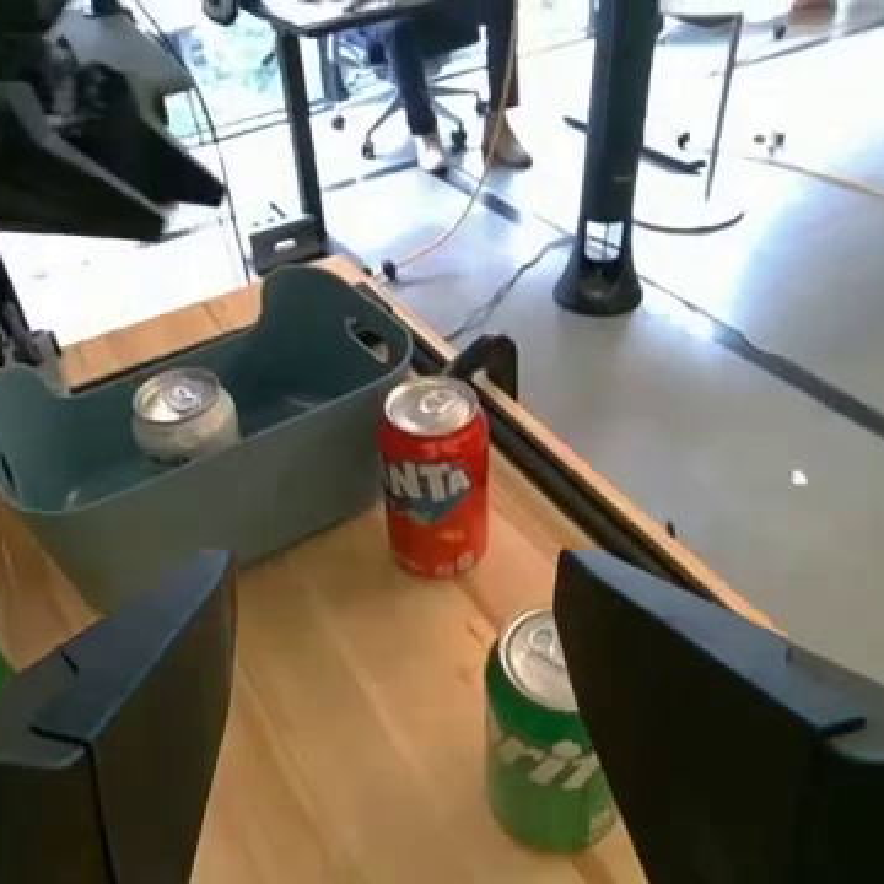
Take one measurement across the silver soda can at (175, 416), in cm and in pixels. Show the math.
Actual span ≈ 6.3 cm
Edge pixels: (134, 430), (230, 398)
Span in the image = sqrt((230 - 134)^2 + (430 - 398)^2) = 101 px
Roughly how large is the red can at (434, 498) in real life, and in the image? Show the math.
Actual span ≈ 12.9 cm
Edge pixels: (434, 376), (434, 575)
Span in the image = 575 - 376 = 199 px
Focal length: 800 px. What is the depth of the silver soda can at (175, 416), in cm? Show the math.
Distance from the camera = focal length * actual span / span in the image = 800 * 6.3 / 101 = 49.9 cm
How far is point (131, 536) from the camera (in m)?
0.464
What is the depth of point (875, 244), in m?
2.371
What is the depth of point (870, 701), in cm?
6.4
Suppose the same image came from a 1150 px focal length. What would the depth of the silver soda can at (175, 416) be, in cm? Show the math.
Distance from the camera = focal length * actual span / span in the image = 1150 * 6.3 / 101 = 71.7 cm
